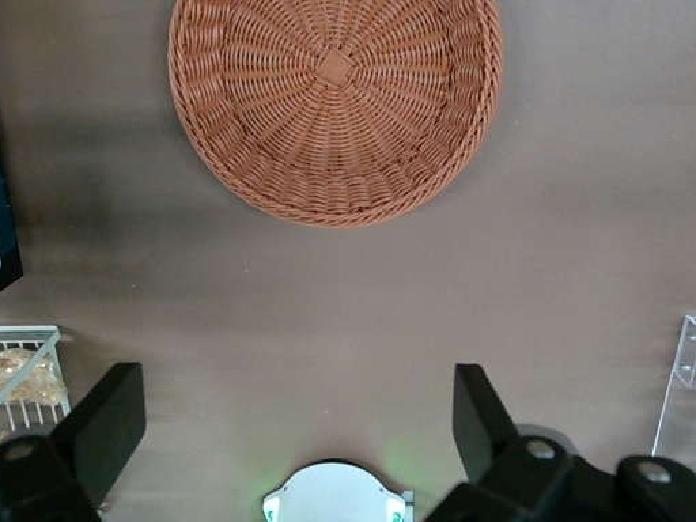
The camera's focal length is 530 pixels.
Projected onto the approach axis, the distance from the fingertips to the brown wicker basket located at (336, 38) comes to 0.357 m.
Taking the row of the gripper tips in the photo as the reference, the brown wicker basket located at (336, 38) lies above it.
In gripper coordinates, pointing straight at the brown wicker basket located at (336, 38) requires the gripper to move up.
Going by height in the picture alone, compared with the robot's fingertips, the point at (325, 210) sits higher.
